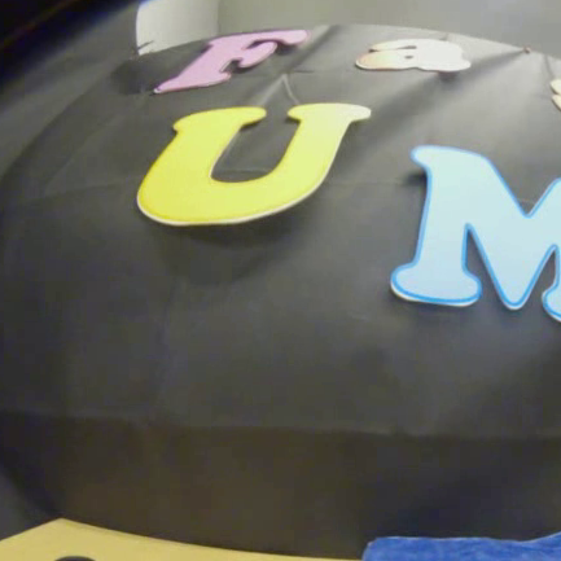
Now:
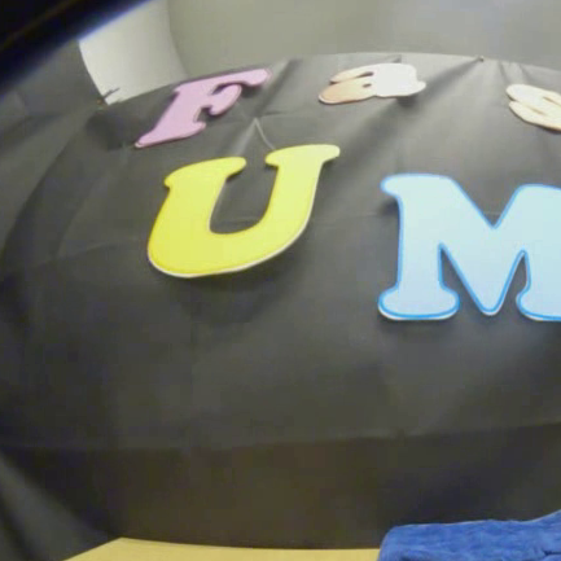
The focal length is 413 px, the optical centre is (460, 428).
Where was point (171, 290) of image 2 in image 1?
[157, 240]
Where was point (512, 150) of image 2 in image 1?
[551, 142]
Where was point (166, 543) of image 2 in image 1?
[110, 532]
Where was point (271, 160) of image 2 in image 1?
[294, 113]
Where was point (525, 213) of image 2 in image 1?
[560, 206]
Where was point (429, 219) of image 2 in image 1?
[458, 196]
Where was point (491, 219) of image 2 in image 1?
[525, 207]
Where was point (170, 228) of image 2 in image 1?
[168, 172]
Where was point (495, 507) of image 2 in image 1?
[490, 522]
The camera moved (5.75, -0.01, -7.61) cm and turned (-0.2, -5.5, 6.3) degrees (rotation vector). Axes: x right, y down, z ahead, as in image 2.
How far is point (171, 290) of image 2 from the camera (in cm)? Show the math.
Same point in image 1: (157, 240)
Lens distortion: too large to triangulate
Depth ≈ 52.5 cm
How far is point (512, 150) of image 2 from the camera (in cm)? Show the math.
Same point in image 1: (551, 142)
Lens distortion: too large to triangulate
Depth ≈ 64.3 cm
